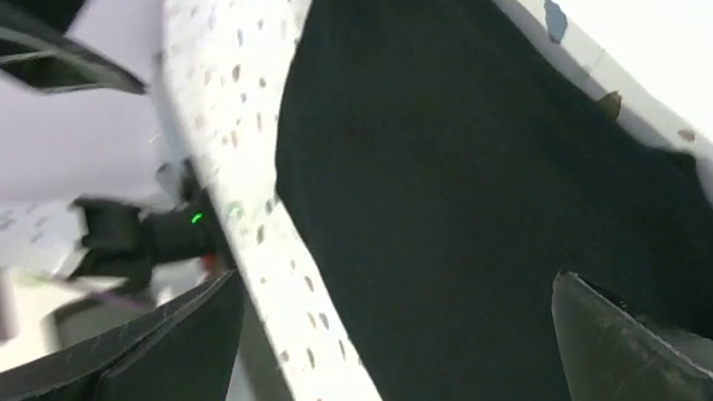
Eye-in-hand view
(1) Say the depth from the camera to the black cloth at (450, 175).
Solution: 9.2in.
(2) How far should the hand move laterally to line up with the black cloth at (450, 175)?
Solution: Right 0.8in.
